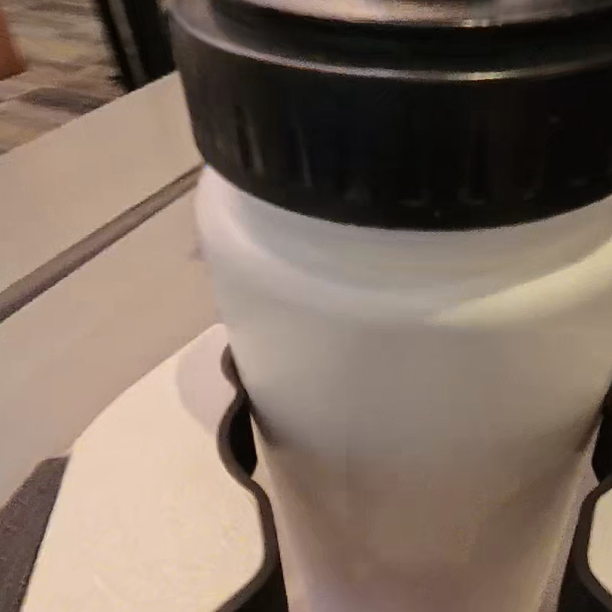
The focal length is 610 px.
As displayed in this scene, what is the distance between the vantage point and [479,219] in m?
0.062

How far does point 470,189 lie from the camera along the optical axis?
61 millimetres

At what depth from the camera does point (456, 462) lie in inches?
3.36

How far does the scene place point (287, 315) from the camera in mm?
78

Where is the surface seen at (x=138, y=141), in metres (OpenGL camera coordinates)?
(-0.131, 0.137, -0.581)

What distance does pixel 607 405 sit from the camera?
101 millimetres

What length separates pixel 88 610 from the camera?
0.231ft

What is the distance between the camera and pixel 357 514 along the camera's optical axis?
0.100m

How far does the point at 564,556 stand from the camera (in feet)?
0.716

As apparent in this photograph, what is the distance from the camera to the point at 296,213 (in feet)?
0.227
